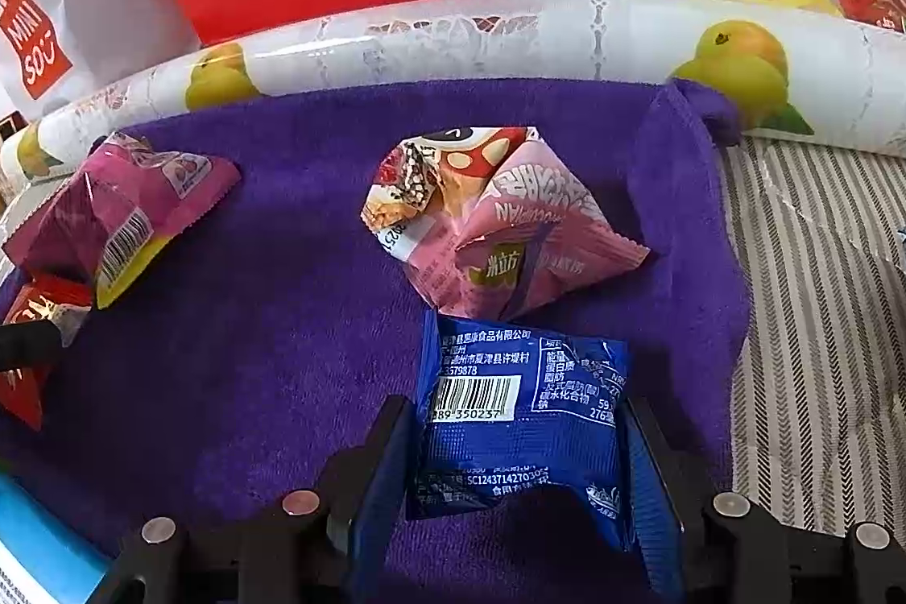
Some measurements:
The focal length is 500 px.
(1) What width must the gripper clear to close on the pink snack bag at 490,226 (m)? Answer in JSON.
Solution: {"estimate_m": 0.068}
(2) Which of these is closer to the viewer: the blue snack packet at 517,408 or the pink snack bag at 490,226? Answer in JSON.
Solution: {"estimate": "blue snack packet"}
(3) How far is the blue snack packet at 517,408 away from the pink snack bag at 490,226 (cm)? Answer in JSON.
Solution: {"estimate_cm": 4.8}
